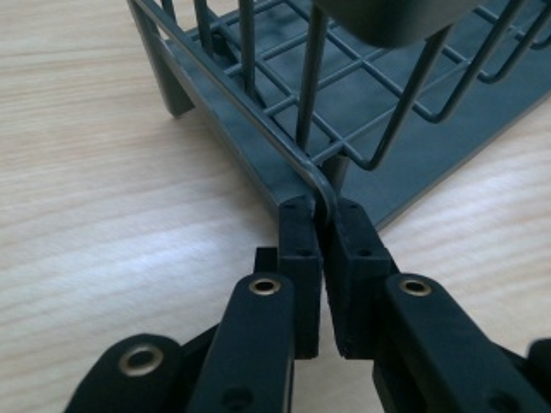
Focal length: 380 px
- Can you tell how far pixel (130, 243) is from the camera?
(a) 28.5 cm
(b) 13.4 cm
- (b)
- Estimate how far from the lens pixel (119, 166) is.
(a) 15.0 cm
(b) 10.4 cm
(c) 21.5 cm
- (a)
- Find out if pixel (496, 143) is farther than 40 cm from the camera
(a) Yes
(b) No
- (b)
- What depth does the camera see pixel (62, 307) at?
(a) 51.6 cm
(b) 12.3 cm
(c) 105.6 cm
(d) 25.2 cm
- (b)
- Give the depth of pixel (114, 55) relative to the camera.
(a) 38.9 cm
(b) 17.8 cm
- (b)
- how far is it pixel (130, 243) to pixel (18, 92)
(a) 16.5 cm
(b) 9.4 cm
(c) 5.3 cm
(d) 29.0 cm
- (b)
